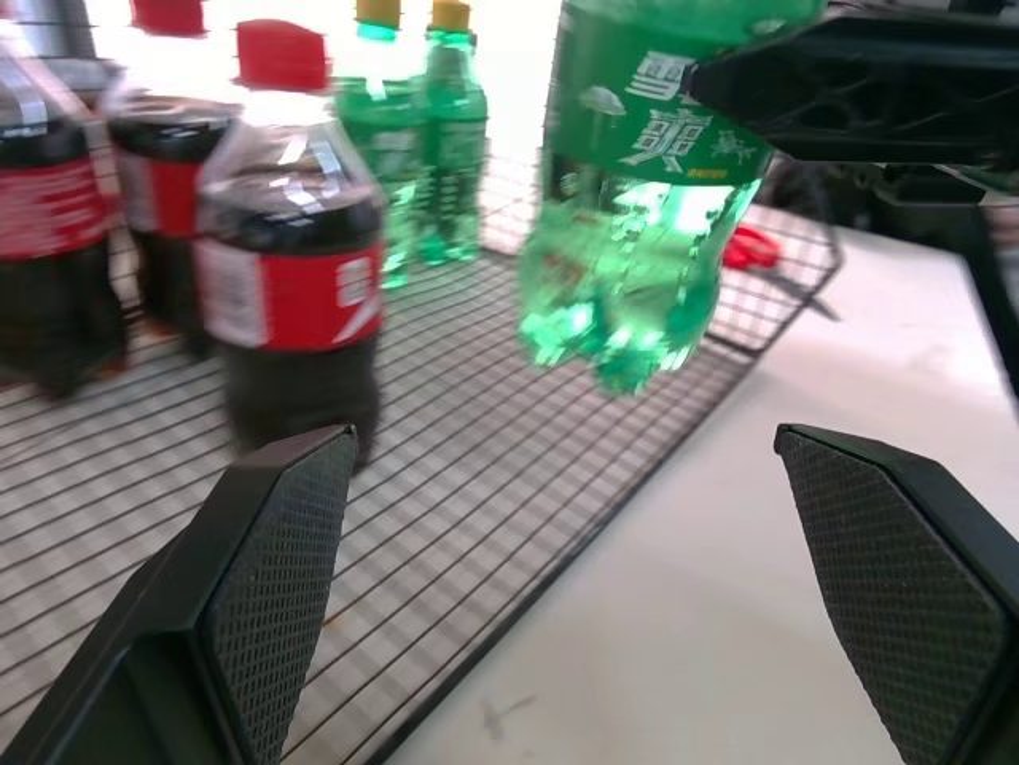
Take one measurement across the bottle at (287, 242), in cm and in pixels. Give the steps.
Physical span: about 5.7 cm
Opposite edges: (199, 240), (382, 245)
Apparent span = sqrt((382 - 199)^2 + (245 - 240)^2) = 183 px
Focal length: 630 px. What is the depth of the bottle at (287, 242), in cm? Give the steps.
Distance from the camera = focal length * physical span / apparent span = 630 * 5.7 / 183 = 19.6 cm
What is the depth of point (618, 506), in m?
0.26
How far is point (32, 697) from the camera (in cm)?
17.2
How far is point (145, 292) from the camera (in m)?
0.28
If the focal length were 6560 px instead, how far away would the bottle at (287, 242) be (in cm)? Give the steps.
Distance from the camera = focal length * physical span / apparent span = 6560 * 5.7 / 183 = 204.3 cm
